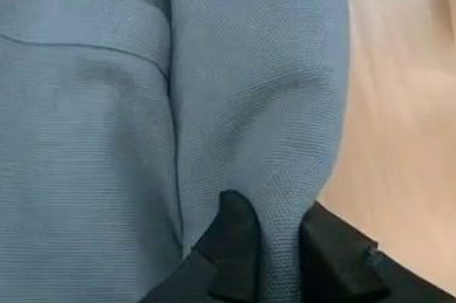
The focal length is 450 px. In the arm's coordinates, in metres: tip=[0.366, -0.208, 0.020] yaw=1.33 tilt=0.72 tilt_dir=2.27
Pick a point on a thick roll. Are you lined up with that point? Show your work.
Thick roll: at (258, 73)
Where the gripper would land if lowered vertically: (238, 224)
Error right in the image ≈ -0.008 m (as if seen from straight overhead; perspective puts the point's pixel right of the landing spot)
Error up in the image ≈ 0.034 m
Image right, in the arm's axes = (cos(yaw), sin(yaw)) = (cos(1.33), sin(1.33)) = (0.238, 0.971)
Image up, in the arm's axes = (-sin(yaw), cos(yaw)) = (-0.971, 0.238)
Move = error right * image right + error up * image up = -0.008 * (0.238, 0.971) + 0.034 * (-0.971, 0.238) = (-0.035, 0.000) m
New position = tip + move = (0.366, -0.208) + (-0.035, 0.000) = (0.331, -0.208) m
Distance to move = sqrt((-0.035)^2 + 0.000^2) = 0.035 m
Lined up (within 0.02 m)? 0.035 >= 0.02, so no
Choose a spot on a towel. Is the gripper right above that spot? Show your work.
Towel: at (268, 187)
Where the gripper would land if lowered vertically: (238, 224)
Error right in the image ≈ -0.011 m (as if seen from straight overhead; perspective puts the point's pixel right of the landing spot)
Error up in the image ≈ 0.007 m
Image right, in the arm's axes = (cos(yaw), sin(yaw)) = (cos(1.33), sin(1.33)) = (0.238, 0.971)
Image up, in the arm's axes = (-sin(yaw), cos(yaw)) = (-0.971, 0.238)
Move = error right * image right + error up * image up = -0.011 * (0.238, 0.971) + 0.007 * (-0.971, 0.238) = (-0.009, -0.009) m
New position = tip + move = (0.366, -0.208) + (-0.009, -0.009) = (0.357, -0.217) m
Distance to move = sqrt((-0.009)^2 + (-0.009)^2) = 0.013 m
Lined up (within 0.02 m)? 0.013 < 0.02, so yes
